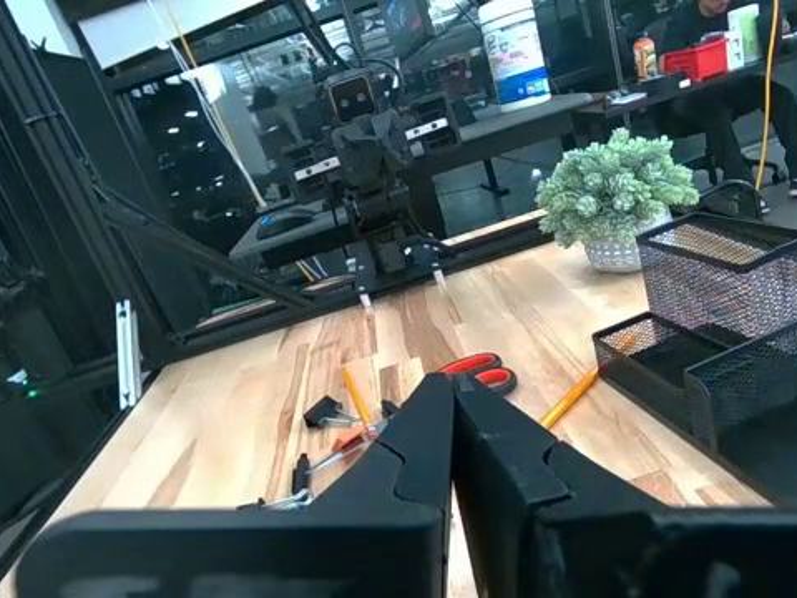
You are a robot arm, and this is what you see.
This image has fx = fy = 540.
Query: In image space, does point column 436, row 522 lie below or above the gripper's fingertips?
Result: below
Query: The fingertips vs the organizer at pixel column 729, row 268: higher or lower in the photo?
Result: lower
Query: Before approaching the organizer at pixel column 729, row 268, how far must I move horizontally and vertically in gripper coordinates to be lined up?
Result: right by 0.178 m, down by 0.036 m
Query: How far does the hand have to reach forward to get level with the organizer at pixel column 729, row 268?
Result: 0.205 m
